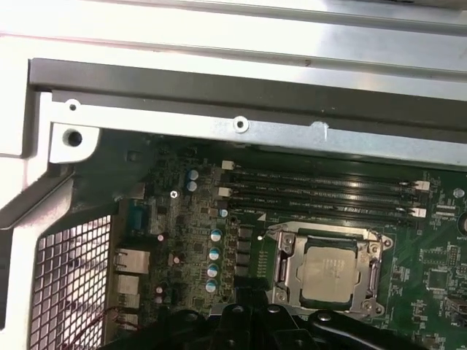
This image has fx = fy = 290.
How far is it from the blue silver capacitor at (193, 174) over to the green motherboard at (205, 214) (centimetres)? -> 3.5 cm
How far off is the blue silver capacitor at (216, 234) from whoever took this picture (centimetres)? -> 23.1 cm
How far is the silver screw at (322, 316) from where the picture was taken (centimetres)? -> 10.8 cm
